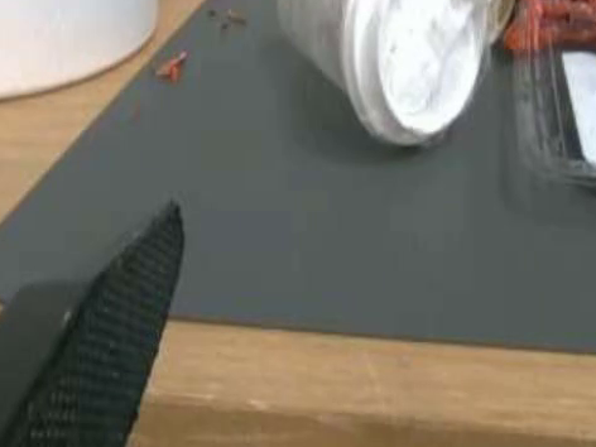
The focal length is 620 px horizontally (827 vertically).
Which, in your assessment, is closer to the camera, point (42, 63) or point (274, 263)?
point (274, 263)

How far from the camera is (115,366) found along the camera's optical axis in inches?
3.80

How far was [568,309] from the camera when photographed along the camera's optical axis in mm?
239

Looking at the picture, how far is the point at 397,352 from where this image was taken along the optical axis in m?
0.234

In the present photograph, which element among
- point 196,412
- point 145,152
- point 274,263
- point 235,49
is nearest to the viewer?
point 196,412

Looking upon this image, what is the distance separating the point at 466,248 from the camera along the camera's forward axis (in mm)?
273

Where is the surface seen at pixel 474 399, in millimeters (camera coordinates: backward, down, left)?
(-214, 46, -62)

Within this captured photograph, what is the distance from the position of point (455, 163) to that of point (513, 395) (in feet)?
0.437

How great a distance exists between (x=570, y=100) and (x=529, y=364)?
16.2 centimetres

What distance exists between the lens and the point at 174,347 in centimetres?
24.9

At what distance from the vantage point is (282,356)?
240 millimetres

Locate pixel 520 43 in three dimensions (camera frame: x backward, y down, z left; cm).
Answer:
(-40.0, -9.3, -15.3)

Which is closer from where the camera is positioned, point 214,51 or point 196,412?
point 196,412

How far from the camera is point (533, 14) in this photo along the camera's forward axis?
0.409 m

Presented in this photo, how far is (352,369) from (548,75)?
0.742 feet

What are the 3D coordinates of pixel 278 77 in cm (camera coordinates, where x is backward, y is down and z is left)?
(-42.6, -7.6, 1.2)

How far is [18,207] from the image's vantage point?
330 mm

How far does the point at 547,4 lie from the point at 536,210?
18.9 cm

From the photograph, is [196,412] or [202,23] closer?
[196,412]

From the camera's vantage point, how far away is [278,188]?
0.323 m

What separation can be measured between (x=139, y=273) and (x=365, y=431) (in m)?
0.132

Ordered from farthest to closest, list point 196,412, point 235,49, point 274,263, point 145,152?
point 235,49
point 145,152
point 274,263
point 196,412

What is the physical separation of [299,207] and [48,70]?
213mm
